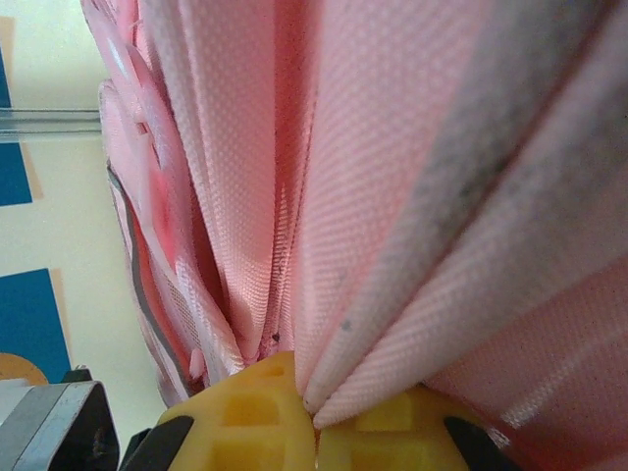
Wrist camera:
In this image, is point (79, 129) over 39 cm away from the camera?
Yes.
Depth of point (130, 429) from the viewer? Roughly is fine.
66 cm.
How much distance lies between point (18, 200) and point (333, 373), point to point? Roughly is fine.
72 cm.
